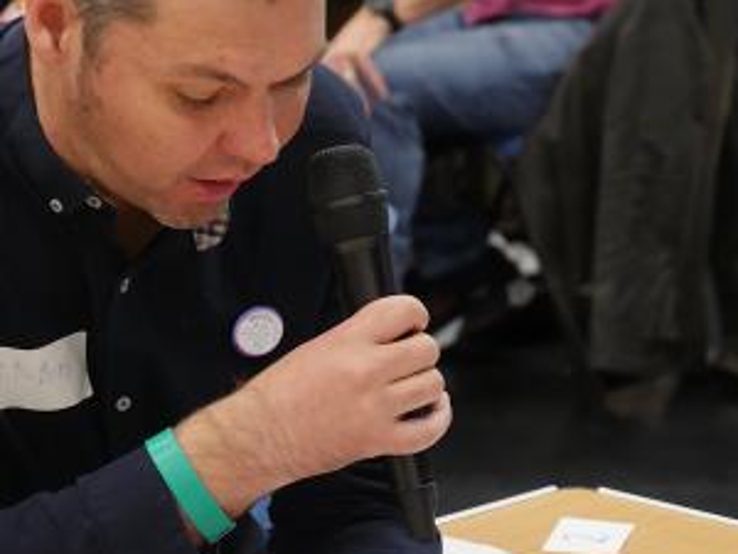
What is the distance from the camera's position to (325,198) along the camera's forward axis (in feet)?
5.36

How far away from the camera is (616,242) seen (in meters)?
4.46

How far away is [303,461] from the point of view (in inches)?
61.0

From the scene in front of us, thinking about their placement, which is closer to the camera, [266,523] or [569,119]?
[266,523]

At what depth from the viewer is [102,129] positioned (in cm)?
166

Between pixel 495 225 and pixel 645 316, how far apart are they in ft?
2.83

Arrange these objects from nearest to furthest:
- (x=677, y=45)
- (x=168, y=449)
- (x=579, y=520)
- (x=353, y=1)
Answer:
1. (x=168, y=449)
2. (x=579, y=520)
3. (x=677, y=45)
4. (x=353, y=1)

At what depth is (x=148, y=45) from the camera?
62.5 inches

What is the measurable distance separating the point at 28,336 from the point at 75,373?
0.05 meters

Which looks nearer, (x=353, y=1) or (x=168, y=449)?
(x=168, y=449)

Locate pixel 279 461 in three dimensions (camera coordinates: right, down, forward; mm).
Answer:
(-57, 116, 1553)

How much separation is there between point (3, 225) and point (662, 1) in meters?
2.79

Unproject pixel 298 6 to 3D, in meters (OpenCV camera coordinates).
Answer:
(-0.05, -0.17, 1.59)

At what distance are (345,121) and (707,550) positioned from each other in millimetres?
424

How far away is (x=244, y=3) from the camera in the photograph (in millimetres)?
1562

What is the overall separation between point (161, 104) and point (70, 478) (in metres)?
0.33

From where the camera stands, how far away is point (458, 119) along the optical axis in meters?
4.71

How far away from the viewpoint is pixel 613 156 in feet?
14.6

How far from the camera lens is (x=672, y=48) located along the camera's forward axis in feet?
14.4

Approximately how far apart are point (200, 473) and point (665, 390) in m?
3.17

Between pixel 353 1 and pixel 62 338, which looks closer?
pixel 62 338

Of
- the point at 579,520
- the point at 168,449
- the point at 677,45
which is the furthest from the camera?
the point at 677,45

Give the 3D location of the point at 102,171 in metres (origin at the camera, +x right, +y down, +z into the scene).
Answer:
(-0.18, -0.07, 1.70)
